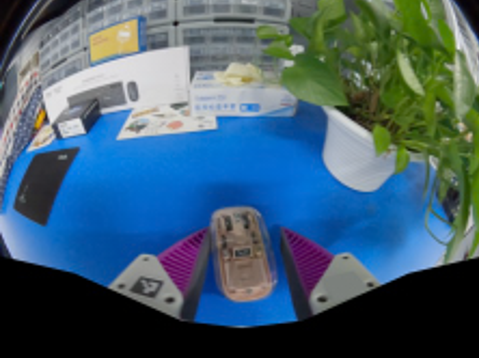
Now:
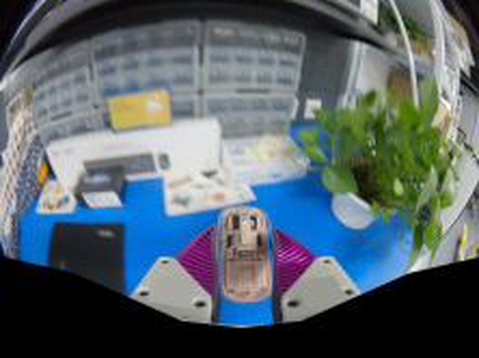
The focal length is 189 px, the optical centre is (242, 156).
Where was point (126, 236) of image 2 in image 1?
[76, 158]
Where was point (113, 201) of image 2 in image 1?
[78, 129]
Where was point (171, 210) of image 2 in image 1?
[122, 135]
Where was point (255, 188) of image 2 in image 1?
[222, 119]
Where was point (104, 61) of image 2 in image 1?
[95, 10]
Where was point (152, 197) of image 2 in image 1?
[113, 125]
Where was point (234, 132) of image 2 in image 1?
[213, 65]
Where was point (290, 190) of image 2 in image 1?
[267, 127]
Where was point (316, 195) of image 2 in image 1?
[303, 138]
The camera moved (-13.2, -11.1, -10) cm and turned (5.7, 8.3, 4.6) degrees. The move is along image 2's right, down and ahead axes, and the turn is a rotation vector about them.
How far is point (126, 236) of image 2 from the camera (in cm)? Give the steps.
Same point in image 1: (76, 158)
Lens distortion: too large to triangulate
Depth by eye ≈ 31.7 cm
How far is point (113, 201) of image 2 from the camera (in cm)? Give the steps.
Same point in image 1: (78, 129)
Lens distortion: too large to triangulate
Depth by eye ≈ 36.2 cm
